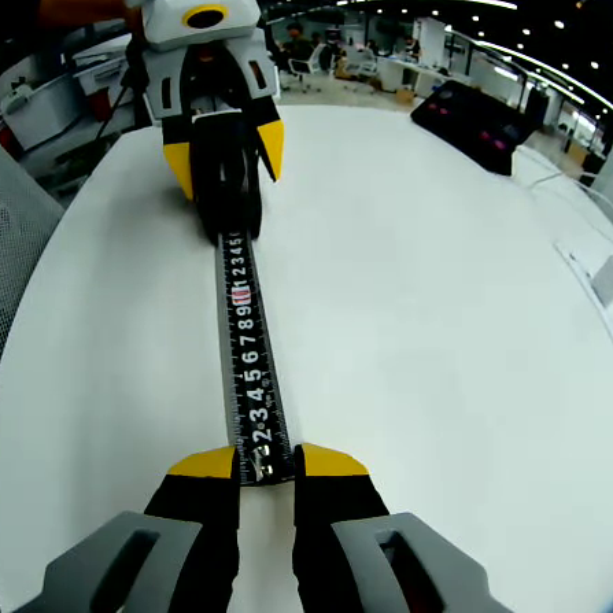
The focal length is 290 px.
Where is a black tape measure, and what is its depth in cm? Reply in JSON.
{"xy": [257, 417], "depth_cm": 12.4}
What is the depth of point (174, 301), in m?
0.185
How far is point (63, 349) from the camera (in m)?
0.163
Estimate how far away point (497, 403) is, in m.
0.125
